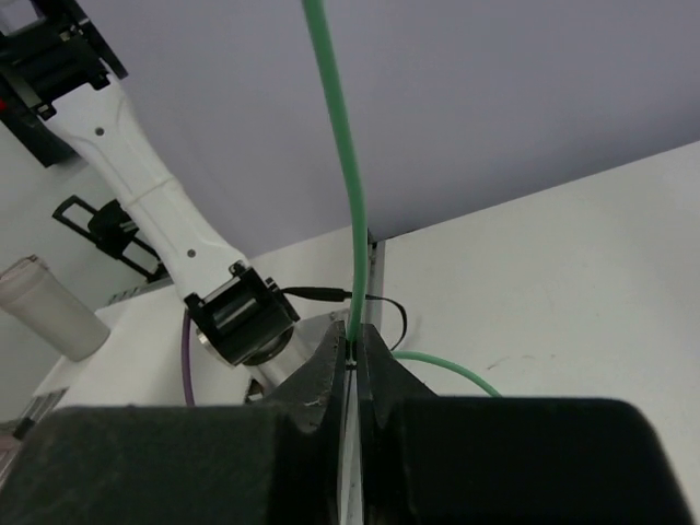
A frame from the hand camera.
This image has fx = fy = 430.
Distance of the spot at pixel (490, 234) from the lens in mm?
543mm
Which one is closer up, the spot at pixel (81, 82) or the spot at pixel (599, 16)?
The spot at pixel (81, 82)
Calculate the distance from the spot at pixel (378, 357) to the spot at pixel (359, 43). [mm]
501mm
